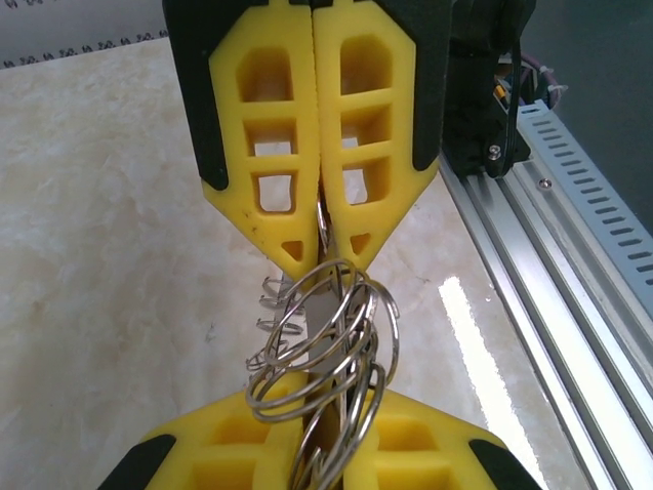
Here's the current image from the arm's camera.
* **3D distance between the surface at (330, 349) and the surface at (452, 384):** 222 millimeters
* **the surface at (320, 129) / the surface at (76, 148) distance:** 446 millimeters
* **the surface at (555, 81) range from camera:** 416 millimeters
